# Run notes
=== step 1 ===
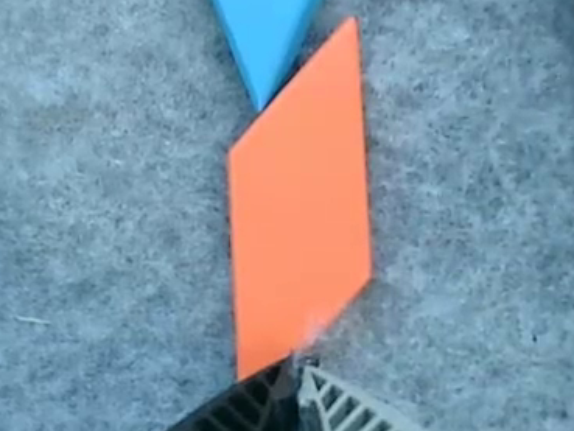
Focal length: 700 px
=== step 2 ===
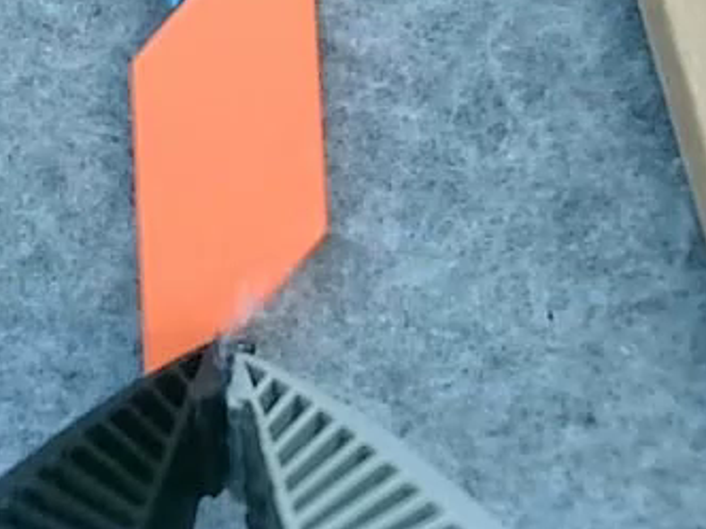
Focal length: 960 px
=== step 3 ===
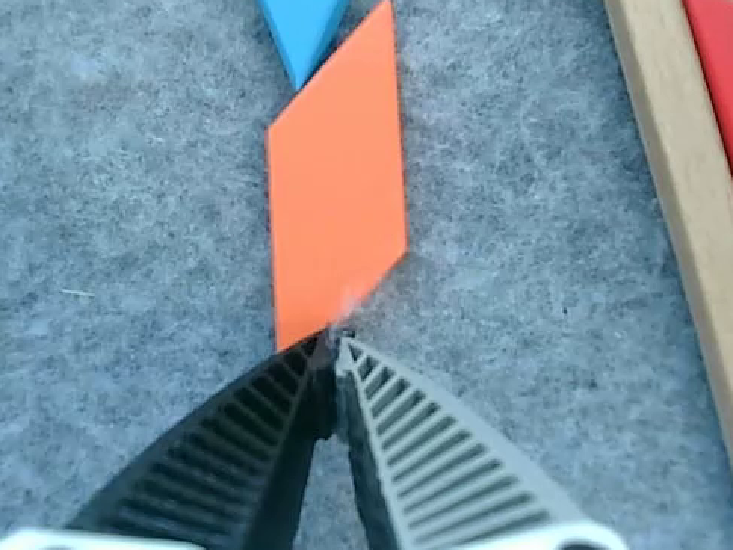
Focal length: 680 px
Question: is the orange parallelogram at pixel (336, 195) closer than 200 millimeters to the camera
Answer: Yes

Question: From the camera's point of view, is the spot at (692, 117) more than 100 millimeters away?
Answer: Yes

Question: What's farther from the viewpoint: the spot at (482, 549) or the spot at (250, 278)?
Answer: the spot at (250, 278)

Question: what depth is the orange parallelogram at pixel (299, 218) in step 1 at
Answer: 125 millimeters.

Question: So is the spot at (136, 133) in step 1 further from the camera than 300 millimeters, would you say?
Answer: No

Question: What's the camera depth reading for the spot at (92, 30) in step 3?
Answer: About 138 millimeters from the camera.

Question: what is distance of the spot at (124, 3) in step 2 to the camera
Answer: The camera is 132 millimeters from the spot at (124, 3) in step 2.

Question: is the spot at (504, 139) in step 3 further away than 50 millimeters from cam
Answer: Yes

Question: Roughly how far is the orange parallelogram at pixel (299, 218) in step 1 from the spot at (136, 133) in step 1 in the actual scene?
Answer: Roughly 39 millimeters in a straight line.

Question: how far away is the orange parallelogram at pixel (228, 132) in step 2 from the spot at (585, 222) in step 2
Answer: ~49 millimeters

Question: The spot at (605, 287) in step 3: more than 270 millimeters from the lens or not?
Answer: No

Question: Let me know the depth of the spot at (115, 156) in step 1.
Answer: It's about 141 millimeters away.

